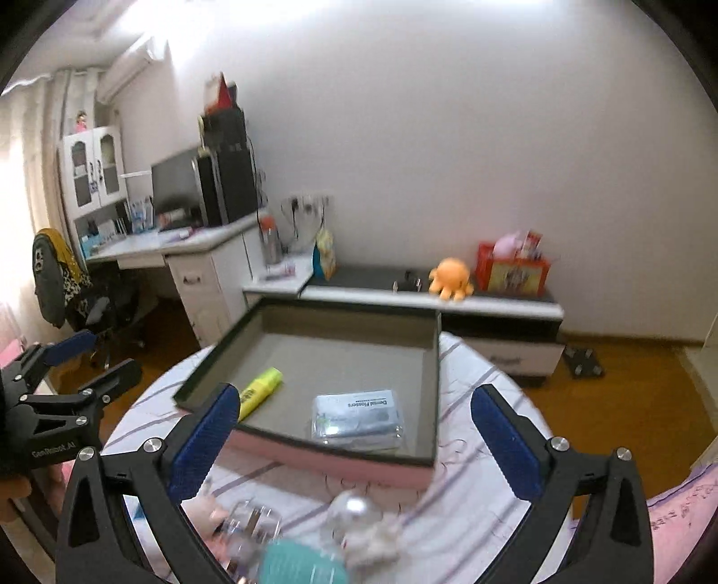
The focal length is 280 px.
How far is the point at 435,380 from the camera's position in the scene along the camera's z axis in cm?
29.2

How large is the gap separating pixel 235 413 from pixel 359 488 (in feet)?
0.60

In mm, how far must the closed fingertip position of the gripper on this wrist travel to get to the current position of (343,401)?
161

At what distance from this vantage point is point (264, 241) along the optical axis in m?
1.38

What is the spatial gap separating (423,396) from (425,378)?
3.0 centimetres

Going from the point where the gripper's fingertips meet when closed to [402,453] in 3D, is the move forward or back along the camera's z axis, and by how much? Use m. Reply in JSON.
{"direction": "forward", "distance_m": 0.118}

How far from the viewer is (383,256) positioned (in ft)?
4.66

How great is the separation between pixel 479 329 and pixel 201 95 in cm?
202.2

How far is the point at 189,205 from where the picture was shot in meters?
1.33

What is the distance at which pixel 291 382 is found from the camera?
350 millimetres

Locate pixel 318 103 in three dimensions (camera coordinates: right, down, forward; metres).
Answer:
(-0.168, -0.992, 1.077)

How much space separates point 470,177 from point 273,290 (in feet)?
3.45

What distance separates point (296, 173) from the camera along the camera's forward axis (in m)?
1.29

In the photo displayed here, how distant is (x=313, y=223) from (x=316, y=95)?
683mm

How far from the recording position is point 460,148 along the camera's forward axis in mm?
1053

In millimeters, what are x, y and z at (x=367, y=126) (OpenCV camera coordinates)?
(68, -848, 1098)

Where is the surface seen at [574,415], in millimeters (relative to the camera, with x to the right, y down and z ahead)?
(1037, 506, 916)

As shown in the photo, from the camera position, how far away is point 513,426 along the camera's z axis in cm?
7.5

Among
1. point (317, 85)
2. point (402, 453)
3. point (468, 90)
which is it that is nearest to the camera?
point (402, 453)

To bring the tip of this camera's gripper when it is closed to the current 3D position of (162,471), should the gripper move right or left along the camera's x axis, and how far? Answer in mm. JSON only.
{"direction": "left", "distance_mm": 55}

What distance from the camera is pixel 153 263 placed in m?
1.11

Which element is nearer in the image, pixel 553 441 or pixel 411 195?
pixel 553 441

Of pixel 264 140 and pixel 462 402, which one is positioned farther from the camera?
pixel 264 140

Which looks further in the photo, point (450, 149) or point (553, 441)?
point (450, 149)

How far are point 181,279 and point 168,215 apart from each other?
0.82 m

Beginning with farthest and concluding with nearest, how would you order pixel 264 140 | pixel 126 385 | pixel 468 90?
pixel 264 140
pixel 468 90
pixel 126 385

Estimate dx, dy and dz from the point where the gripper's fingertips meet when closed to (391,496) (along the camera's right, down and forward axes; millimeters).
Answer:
(34, 139, 84)
